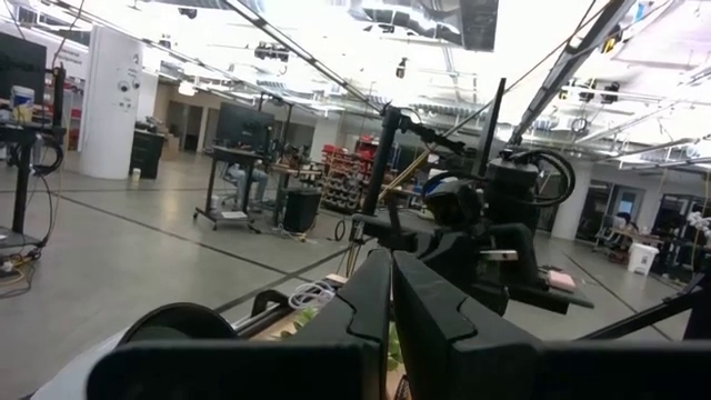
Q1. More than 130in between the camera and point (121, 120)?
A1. Yes

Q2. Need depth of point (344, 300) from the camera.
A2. It's 72mm away.

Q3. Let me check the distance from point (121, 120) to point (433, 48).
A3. About 3940mm, straight-line.

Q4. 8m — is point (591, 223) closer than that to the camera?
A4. Yes

